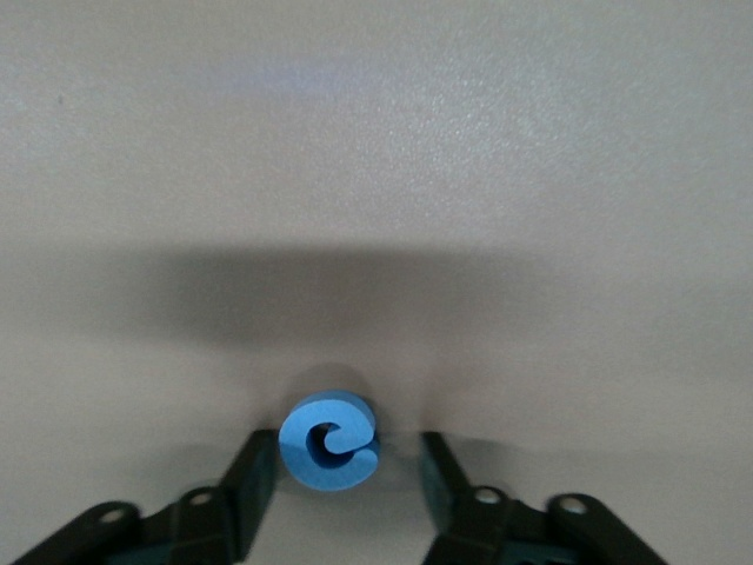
the blue curled letter how wide
Options: 6.2 cm | 12.8 cm | 3.0 cm
Answer: 3.0 cm
Can you tell how far the blue curled letter is from the camera?
Options: 14.6 cm | 26.4 cm
Answer: 14.6 cm
